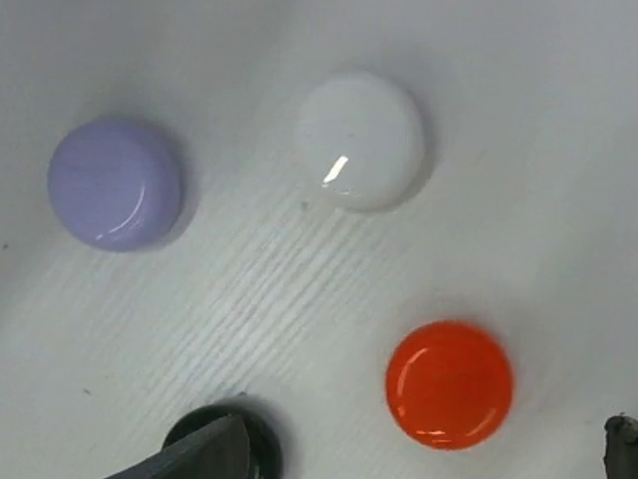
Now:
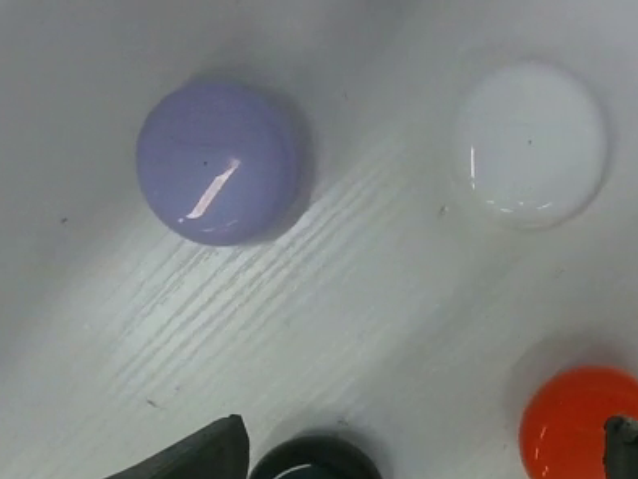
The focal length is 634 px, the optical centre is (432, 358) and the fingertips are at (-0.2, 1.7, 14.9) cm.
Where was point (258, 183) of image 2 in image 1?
[147, 198]
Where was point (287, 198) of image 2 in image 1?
[173, 207]
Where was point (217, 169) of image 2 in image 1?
[114, 189]
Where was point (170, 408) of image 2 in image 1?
[103, 395]
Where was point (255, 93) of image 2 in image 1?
[142, 126]
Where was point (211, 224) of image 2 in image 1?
[115, 235]
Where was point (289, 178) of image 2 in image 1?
[171, 191]
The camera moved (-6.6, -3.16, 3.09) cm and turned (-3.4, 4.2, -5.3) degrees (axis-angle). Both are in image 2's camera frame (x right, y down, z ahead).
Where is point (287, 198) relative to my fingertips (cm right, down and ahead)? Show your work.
Same point in image 1: (173, 207)
Lens distortion: small
With the camera's turn undone = (173, 207) rotated by (3.4, -4.2, 5.3) degrees = (130, 134)
Disparity in x = 130 - 287 = -157 px
Pixels from centre = 130 - 432 = -302 px
Depth = (focal length * move right - pixels from centre * move ahead) / disparity = (634 * (-6.6) - (-302) * 3.09) / (-157) = (-4184.4 - (-933.18)) / (-157) = -3251.22 / (-157) = 20.7 cm
Right of the camera = (x - centre x) * depth / focal length = (287 - 432) * 20.7 / 634 = -4.7 cm
Down from the camera = (y - centre y) * depth / focal length = (198 - 358) * 20.7 / 634 = -5.2 cm
Offset = (right, down, depth) - fingertips = (-4.7, -5.2, 20.7) - (-0.2, 1.7, 14.9) = (-4.5, -6.9, 5.8) cm
Would the fingertips close on that exact spot? no
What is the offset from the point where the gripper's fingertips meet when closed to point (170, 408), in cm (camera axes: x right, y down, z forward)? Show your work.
Same point in image 1: (103, 395)
Lens distortion: small
With the camera's turn undone = (103, 395) rotated by (3.4, -4.2, 5.3) degrees = (41, 324)
Disparity in x = 41 - 170 = -129 px
Pixels from centre = 41 - 432 = -391 px
Depth = (focal length * move right - pixels from centre * move ahead) / disparity = (634 * (-6.6) - (-391) * 3.09) / (-129) = (-4184.4 - (-1208.19)) / (-129) = -2976.21 / (-129) = 23.1 cm
Right of the camera = (x - centre x) * depth / focal length = (170 - 432) * 23.1 / 634 = -9.5 cm
Down from the camera = (y - centre y) * depth / focal length = (408 - 358) * 23.1 / 634 = 1.8 cm
Offset = (right, down, depth) - fingertips = (-9.5, 1.8, 23.1) - (-0.2, 1.7, 14.9) = (-9.3, 0.1, 8.2) cm
Would the fingertips close on that exact spot? no
